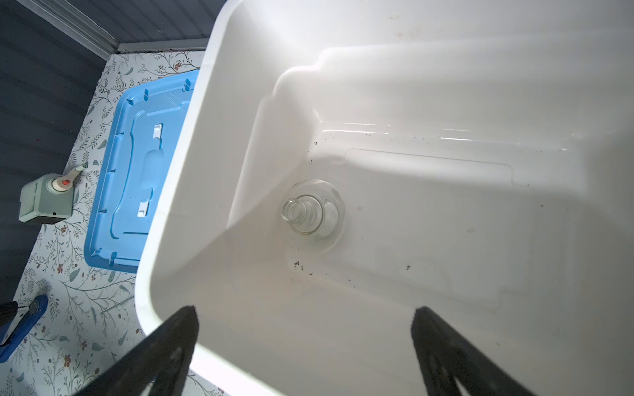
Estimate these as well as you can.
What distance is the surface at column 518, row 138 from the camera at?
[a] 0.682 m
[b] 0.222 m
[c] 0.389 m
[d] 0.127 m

b

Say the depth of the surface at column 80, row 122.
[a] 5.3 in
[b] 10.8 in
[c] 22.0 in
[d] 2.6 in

c

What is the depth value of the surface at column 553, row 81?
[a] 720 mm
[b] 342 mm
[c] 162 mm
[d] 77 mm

c

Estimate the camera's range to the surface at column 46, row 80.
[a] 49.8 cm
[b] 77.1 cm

a

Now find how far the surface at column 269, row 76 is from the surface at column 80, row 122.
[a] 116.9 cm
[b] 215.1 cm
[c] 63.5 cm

c

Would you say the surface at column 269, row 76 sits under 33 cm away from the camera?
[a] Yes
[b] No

a

